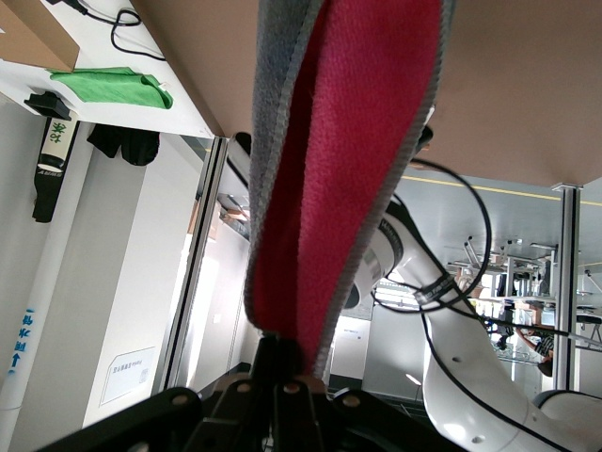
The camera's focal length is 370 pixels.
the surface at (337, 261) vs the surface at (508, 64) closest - the surface at (337, 261)
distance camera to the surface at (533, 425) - 44 centimeters
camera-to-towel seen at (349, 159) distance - 14 centimeters
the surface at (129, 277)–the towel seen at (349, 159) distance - 264 centimeters
